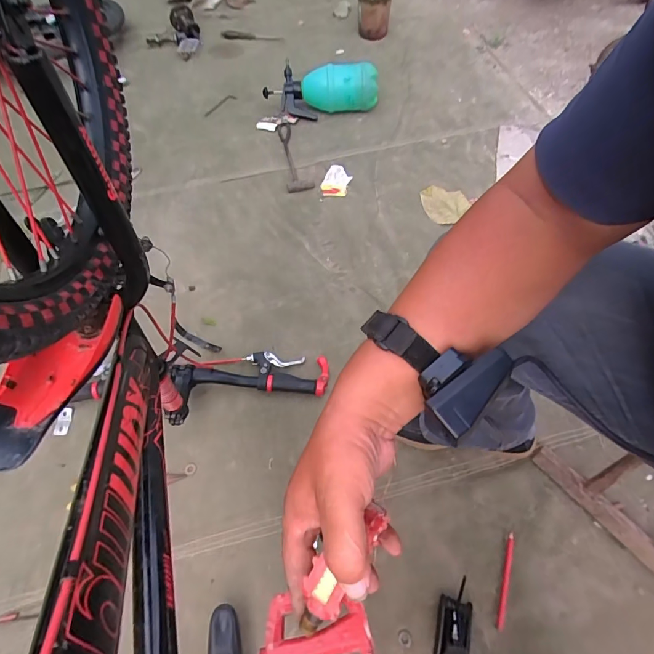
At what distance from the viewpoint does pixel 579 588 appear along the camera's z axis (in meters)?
0.611

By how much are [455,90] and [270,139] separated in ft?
1.794

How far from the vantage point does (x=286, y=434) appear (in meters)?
0.747

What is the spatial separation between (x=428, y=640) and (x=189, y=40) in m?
1.934

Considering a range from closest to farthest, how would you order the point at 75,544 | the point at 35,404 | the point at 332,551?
1. the point at 332,551
2. the point at 75,544
3. the point at 35,404

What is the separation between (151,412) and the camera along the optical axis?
1.676 feet

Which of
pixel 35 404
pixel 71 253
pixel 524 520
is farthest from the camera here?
pixel 524 520

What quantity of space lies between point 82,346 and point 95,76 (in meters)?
0.320

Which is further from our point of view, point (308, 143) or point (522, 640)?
point (308, 143)

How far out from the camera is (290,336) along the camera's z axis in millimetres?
864

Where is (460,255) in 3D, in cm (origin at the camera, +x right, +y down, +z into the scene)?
(9.6, -5.1, 28.7)

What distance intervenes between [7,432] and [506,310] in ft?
1.365

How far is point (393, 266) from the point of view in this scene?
92.0 cm

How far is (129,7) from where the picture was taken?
1.505m

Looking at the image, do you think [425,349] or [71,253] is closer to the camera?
[425,349]

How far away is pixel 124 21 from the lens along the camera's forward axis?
156.6cm

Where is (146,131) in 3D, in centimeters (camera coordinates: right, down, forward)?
(-56.5, -61.1, 124.3)

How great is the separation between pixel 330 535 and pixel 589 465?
657 mm

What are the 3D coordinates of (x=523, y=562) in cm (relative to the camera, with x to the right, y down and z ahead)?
(31.4, 37.5, 63.4)

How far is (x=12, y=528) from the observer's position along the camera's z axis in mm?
674

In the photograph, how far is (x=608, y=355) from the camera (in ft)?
1.138

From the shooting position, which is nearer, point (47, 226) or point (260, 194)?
point (47, 226)

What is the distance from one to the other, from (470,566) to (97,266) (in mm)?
685
